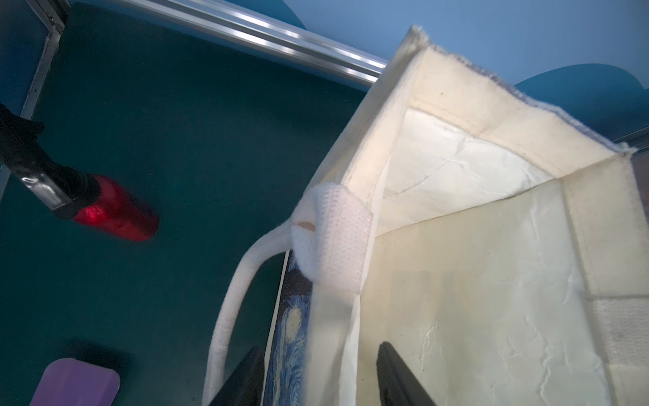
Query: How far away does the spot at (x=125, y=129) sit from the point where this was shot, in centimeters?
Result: 31.5
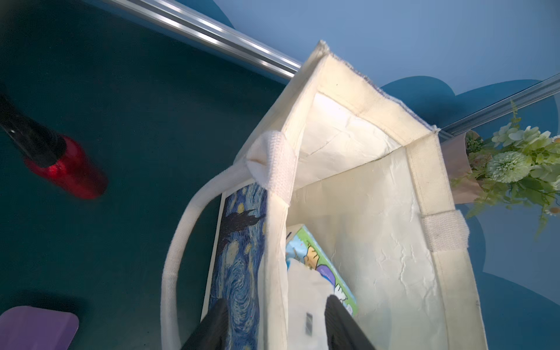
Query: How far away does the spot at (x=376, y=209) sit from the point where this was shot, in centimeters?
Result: 25.7
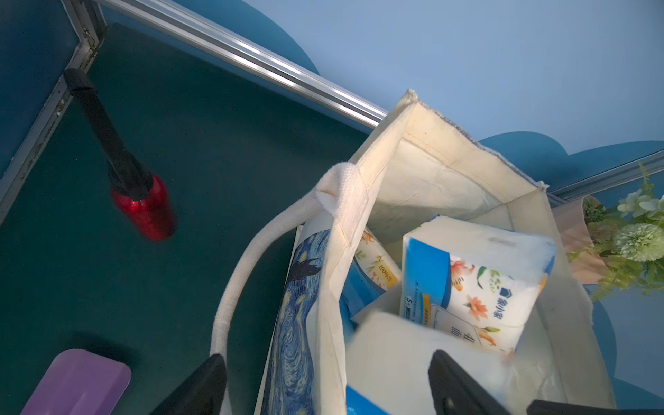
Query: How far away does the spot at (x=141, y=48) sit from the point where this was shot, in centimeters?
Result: 37.6
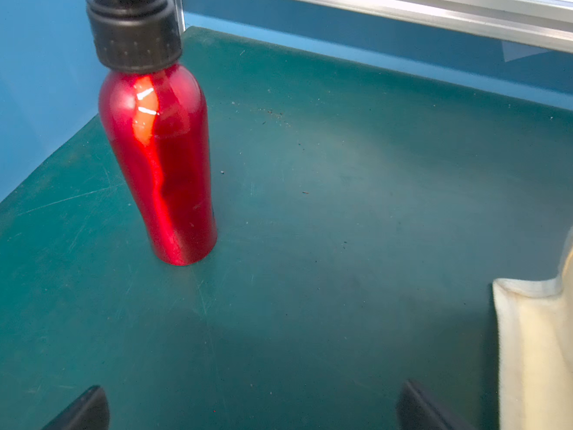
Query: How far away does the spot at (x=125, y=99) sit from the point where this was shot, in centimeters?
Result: 10.3
